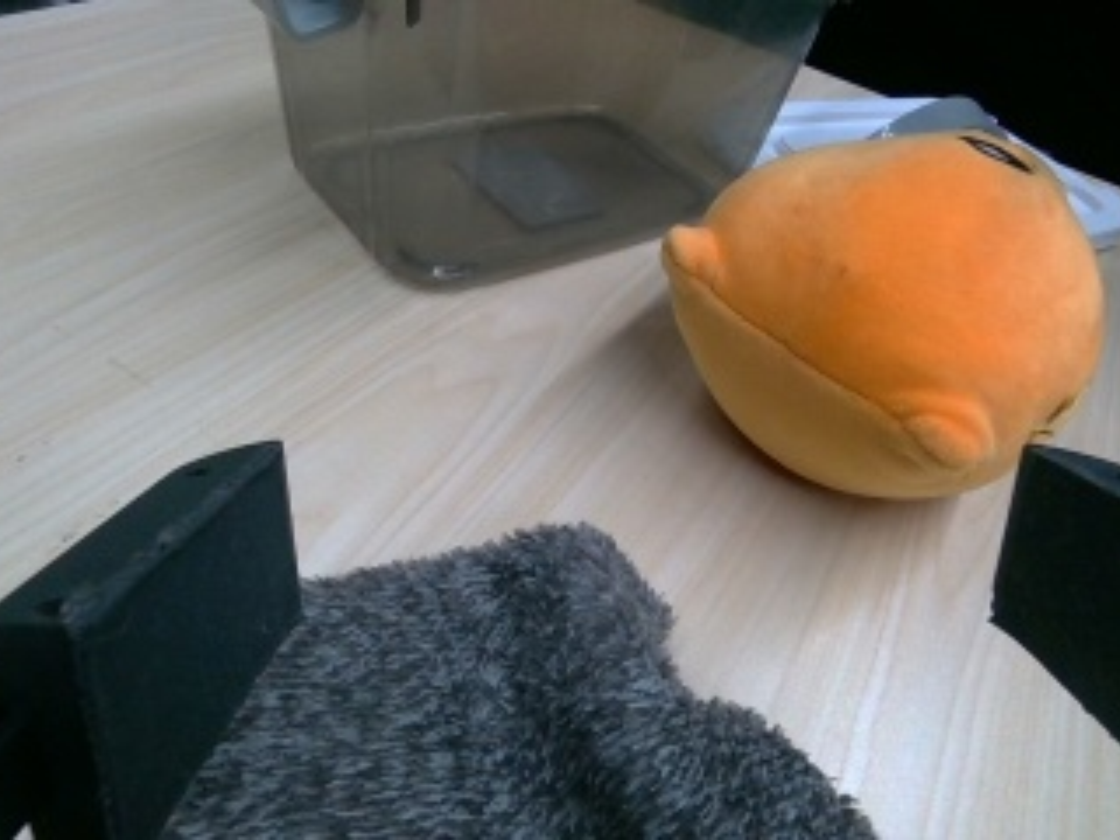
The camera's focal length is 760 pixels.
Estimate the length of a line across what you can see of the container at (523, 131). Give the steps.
Physical size ~ 21.3 cm
Edge pixels: (288, 141), (761, 141)
Apparent size = 761 - 288 = 473 px
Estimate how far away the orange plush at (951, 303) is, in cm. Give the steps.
Physical size ~ 12.2 cm
Edge pixels: (699, 367), (1097, 267)
Apparent size = sqrt((1097 - 699)**2 + (367 - 267)**2) = 410 px
Depth = focal length * physical size / apparent size = 760 * 12.2 / 410 = 22.6 cm
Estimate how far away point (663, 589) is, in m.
0.224
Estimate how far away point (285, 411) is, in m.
0.246
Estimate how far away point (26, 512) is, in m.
0.205
